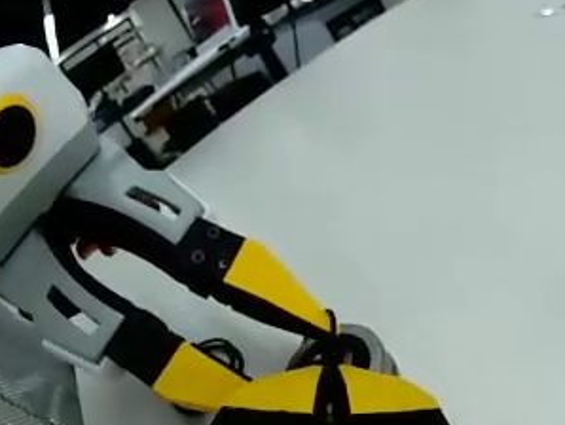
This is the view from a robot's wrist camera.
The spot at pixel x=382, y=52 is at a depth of 0.502 m.
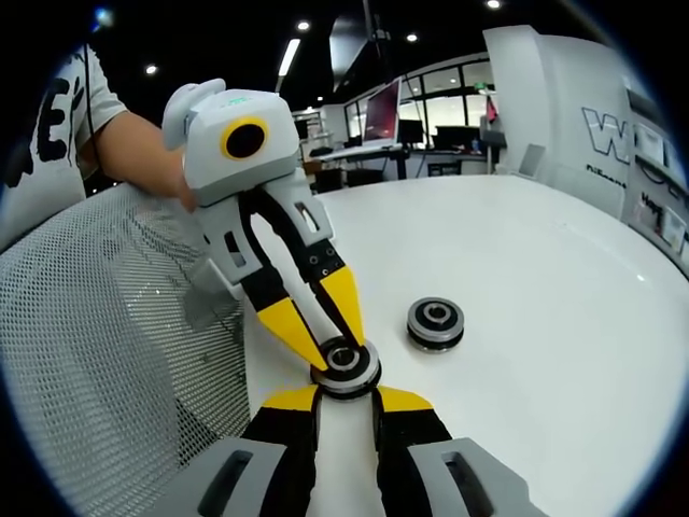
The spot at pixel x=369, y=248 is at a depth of 0.280 m.
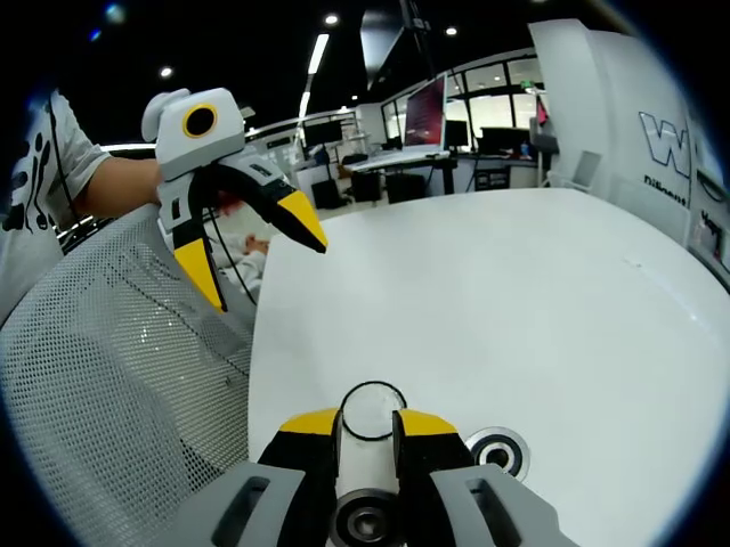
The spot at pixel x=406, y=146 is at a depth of 0.741 m.
